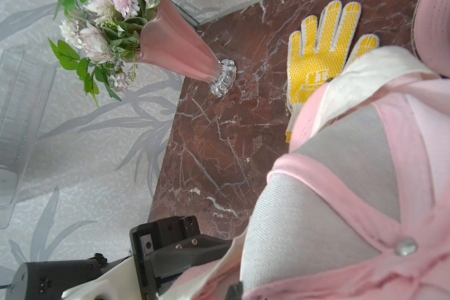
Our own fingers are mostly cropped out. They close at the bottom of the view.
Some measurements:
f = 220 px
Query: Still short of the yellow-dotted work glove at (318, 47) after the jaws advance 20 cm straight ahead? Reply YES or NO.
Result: YES
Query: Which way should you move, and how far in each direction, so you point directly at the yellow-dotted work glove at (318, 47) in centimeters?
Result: Right: 12.6 cm, up: 9.2 cm
